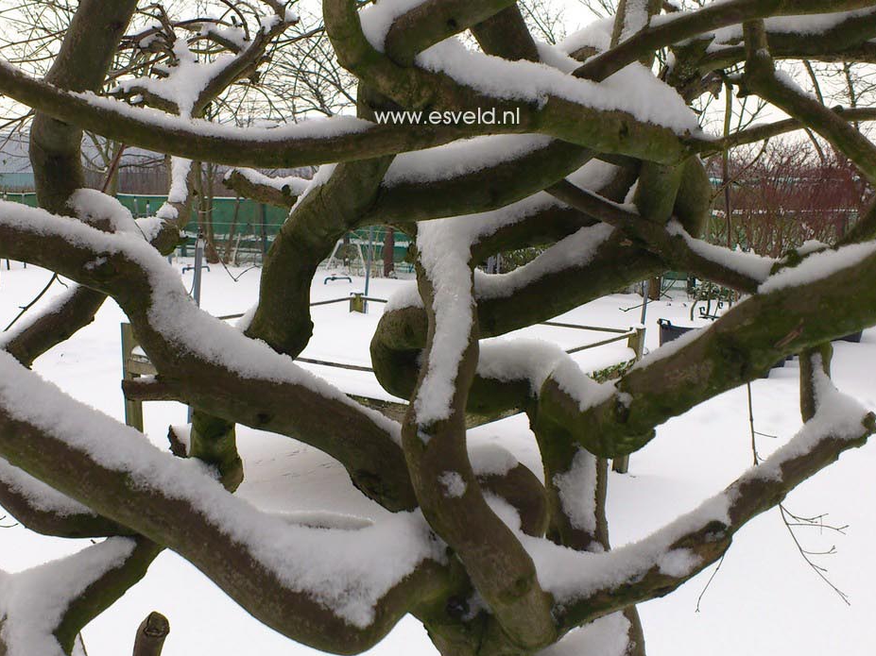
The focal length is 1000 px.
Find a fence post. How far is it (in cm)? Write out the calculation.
Pixel: (635, 358)
Opposite edges: (621, 472), (642, 325)
Size in pixels = sqrt((642 - 621)**2 + (472 - 325)**2) = 148 px
Physical size ~ 72.3 cm
Distance = focal length * physical size / size in pixels = 1000 * 72.3 / 148 = 488.5 cm
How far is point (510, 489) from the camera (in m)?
2.05
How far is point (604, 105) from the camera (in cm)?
170.1
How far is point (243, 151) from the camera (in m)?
1.64
